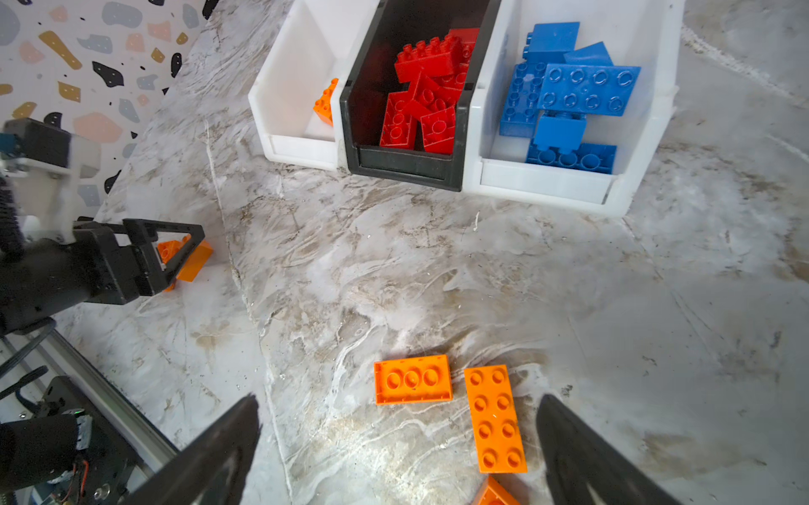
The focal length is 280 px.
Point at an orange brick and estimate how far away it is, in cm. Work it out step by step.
Position in the image: (498, 442)
Edge pixels: (473, 424), (516, 417)
Size in pixels = sqrt((516 - 473)^2 + (424 - 417)^2) = 44 px
Actual size ≈ 3.1 cm
Depth = focal length * actual size / size in pixels = 280 * 3.1 / 44 = 19.7 cm
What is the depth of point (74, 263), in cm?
23.4
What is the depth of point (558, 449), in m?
0.082
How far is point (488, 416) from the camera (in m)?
0.203
